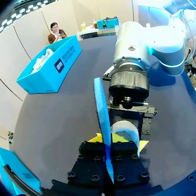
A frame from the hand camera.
Work out how far the insole at (101, 110) is from the camera's viewpoint.
a. 5 centimetres
b. 8 centimetres
b
Tell me the distance between the insole at (101, 110) and the spot at (67, 157).
a. 8 centimetres
b. 14 centimetres
c. 23 centimetres
d. 5 centimetres
c
How do the spot at (67, 157) and the spot at (57, 94) compare, which is closer to the camera?
a. the spot at (57, 94)
b. the spot at (67, 157)
b
